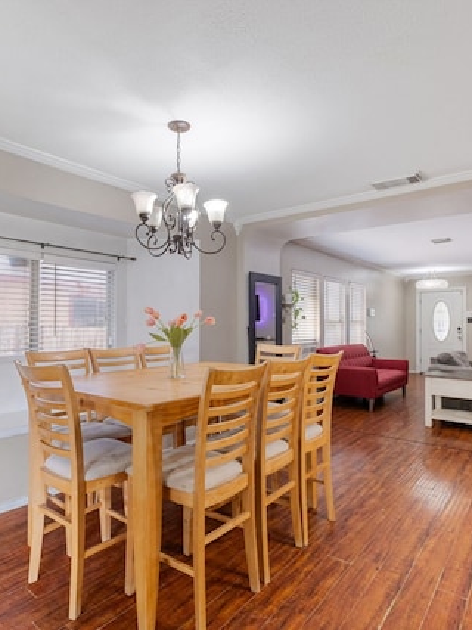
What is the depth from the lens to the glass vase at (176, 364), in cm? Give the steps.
Opposite edges: (175, 346), (177, 378)
Real span across the view ≈ 20.5 cm
Span in the image = √((177 − 175)² + (378 − 346)²) = 32 px
Focal length ≈ 410 px
Depth = focal length × real span ÷ span in the image = 410 × 20.5 ÷ 32 = 262.7 cm
